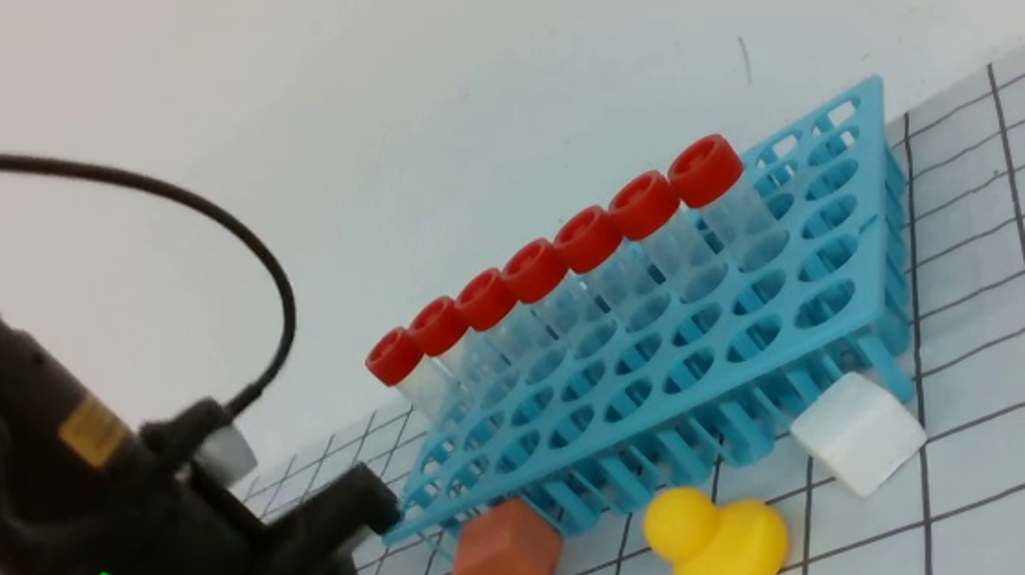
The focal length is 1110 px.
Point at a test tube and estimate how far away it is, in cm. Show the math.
Position in the image: (647, 214)
Edges: (627, 184), (711, 290)
Size in the image = √((711 − 627)² + (290 − 184)²) = 135 px
Actual size ≈ 5.7 cm
Distance from the camera = focal length × actual size ÷ size in the image = 1110 × 5.7 ÷ 135 = 46.9 cm
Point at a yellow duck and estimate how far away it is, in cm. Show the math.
Position in the image: (725, 551)
Edges: (648, 537), (782, 562)
Size in the image = √((782 − 648)² + (562 − 537)²) = 136 px
Actual size ≈ 4.8 cm
Distance from the camera = focal length × actual size ÷ size in the image = 1110 × 4.8 ÷ 136 = 39.2 cm
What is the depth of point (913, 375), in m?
0.432
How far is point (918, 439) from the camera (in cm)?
39.8
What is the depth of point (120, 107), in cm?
67.0
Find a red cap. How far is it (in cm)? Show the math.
Position in the image: (708, 168)
Edges: (679, 192), (733, 147)
Size in the image = √((733 − 679)² + (192 − 147)²) = 70 px
Actual size ≈ 2.7 cm
Distance from the camera = focal length × actual size ÷ size in the image = 1110 × 2.7 ÷ 70 = 42.8 cm
